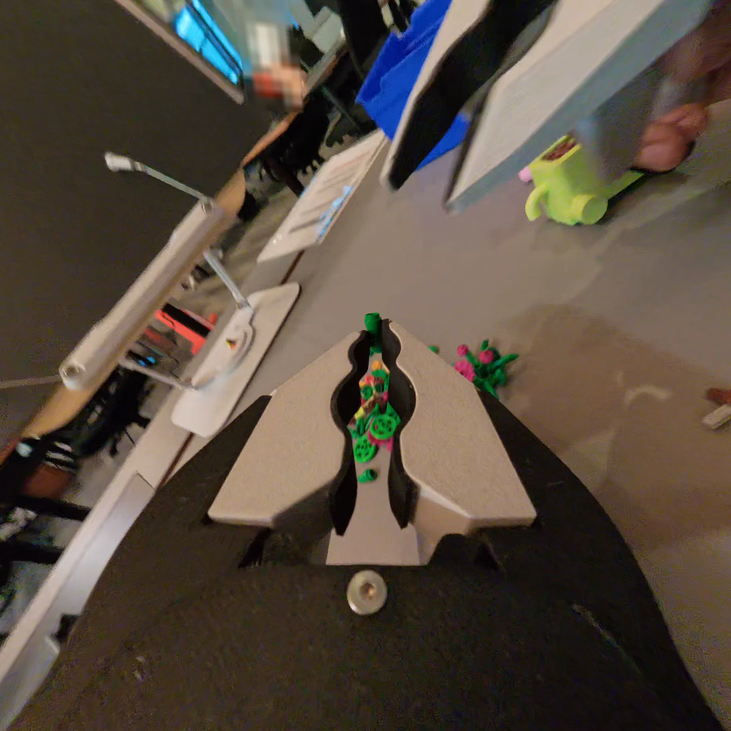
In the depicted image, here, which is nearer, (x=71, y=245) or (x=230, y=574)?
(x=230, y=574)

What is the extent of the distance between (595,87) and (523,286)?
156 millimetres

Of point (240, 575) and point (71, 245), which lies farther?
point (71, 245)

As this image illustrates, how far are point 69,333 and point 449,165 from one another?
41.4 centimetres

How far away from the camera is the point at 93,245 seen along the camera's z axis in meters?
0.31

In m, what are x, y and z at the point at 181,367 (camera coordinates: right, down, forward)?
(-1.642, 0.006, 3.031)

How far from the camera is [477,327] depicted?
22.7 cm

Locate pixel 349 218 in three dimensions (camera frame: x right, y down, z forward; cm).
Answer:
(-2.2, -21.1, 47.7)

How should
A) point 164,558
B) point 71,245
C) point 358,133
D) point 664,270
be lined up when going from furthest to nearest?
point 358,133
point 71,245
point 664,270
point 164,558

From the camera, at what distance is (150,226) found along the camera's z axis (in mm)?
323

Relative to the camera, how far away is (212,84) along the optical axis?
0.35 m

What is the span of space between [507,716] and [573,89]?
114 millimetres

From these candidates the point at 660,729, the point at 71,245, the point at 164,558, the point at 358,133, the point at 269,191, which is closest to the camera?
the point at 660,729

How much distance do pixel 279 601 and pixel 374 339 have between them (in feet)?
0.32

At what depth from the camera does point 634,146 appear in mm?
107

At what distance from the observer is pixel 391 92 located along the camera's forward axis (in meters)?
0.35

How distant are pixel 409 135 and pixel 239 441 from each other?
0.10 m

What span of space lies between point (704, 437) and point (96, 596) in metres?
0.19

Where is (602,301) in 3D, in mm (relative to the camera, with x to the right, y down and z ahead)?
(131, -36, 181)

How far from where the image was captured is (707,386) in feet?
0.44

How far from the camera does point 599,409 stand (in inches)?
6.09

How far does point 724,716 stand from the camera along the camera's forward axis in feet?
0.31
